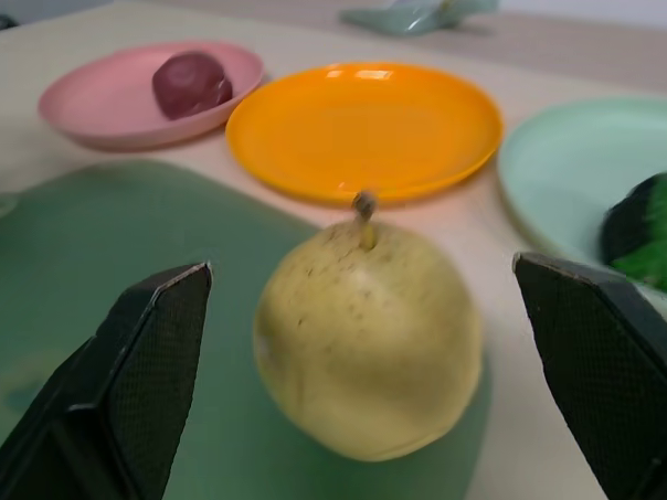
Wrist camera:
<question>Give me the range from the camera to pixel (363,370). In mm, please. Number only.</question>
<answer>106</answer>
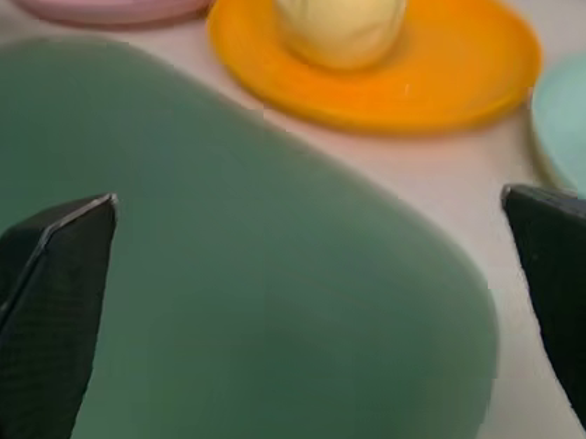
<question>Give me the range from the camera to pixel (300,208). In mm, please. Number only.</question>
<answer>242</answer>
